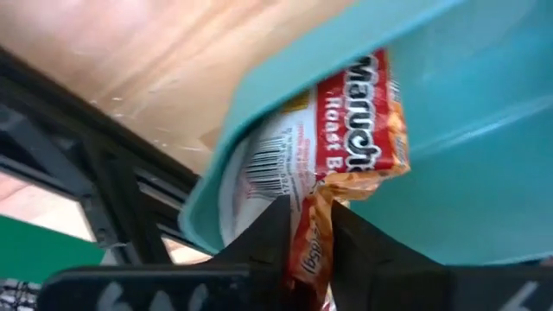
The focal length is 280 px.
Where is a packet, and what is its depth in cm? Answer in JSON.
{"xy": [325, 149], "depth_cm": 9.1}
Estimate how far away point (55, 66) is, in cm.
12.8
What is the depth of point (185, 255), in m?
0.338
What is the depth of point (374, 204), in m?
0.189
